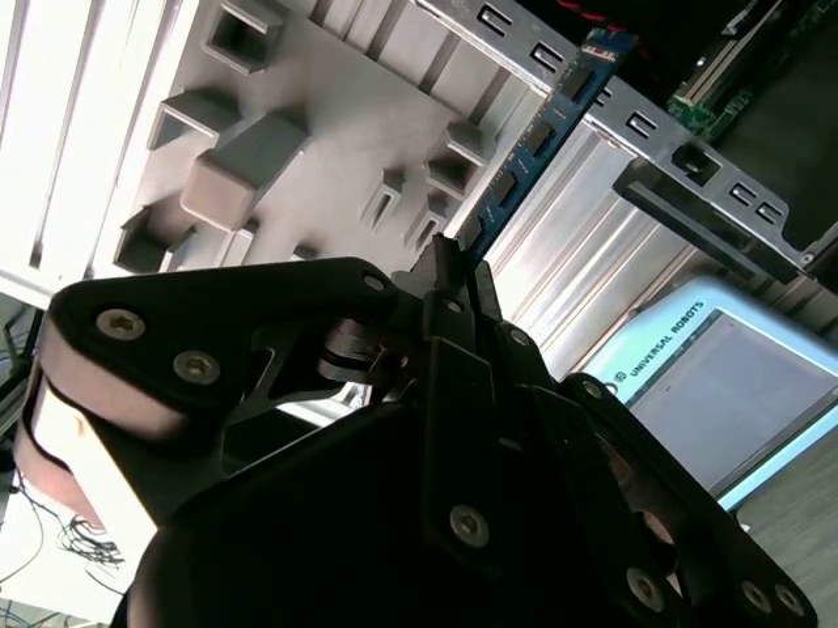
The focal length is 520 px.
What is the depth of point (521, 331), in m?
0.133
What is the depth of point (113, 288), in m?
0.081
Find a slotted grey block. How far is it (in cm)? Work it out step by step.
Location: (187, 111)
Edges: (155, 122), (239, 115)
Size in the image = √((239 - 155)² + (122 - 115)²) = 84 px
Real size ≈ 5.1 cm
Depth = focal length · real size / size in the image = 520 · 5.1 / 84 = 31.6 cm
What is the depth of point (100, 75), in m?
0.336
